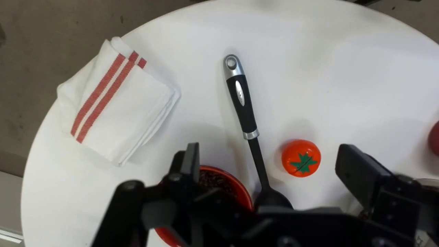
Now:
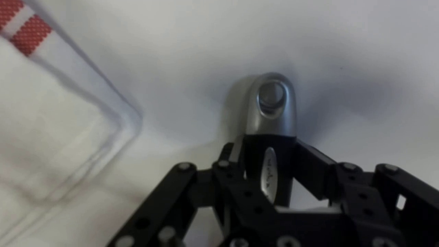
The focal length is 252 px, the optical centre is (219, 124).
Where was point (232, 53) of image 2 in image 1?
[214, 57]
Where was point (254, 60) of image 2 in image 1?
[222, 57]
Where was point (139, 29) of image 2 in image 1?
[178, 57]
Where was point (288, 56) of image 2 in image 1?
[235, 53]
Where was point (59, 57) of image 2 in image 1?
[153, 72]
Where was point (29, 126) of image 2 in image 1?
[148, 97]
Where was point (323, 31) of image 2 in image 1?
[244, 41]
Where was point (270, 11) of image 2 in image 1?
[223, 39]
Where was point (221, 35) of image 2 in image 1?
[208, 52]
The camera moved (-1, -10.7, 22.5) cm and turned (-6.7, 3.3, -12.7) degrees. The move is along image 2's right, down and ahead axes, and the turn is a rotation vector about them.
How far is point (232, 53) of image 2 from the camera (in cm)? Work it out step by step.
Same point in image 1: (214, 57)
Lens distortion: small
Without the rotation = (214, 57) rotated by (6.7, -3.3, 12.7) degrees = (218, 23)
Parallax in y = 23 − 53 = -30 px
Pixels from centre = 23 − 124 = -101 px
Depth = (focal length × move down − pixels from centre × move ahead) / parallax = (252 × (-10.7) − (-101) × 22.5) / (-30) = (-2696.4 − (-2272.5)) / (-30) = -423.9 / (-30) = 14.1 cm
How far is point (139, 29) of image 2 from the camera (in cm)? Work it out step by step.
Same point in image 1: (178, 57)
Lens distortion: small
Without the rotation = (178, 57) rotated by (6.7, -3.3, 12.7) degrees = (181, 14)
Parallax in x = 181 − 139 = 42 px
Pixels from centre = 181 − 219 = -38 px
Depth = (focal length × move right − pixels from centre × move ahead) / parallax = (252 × (-1) − (-38) × 22.5) / 42 = (-252 − (-855)) / 42 = 603 / 42 = 14.4 cm
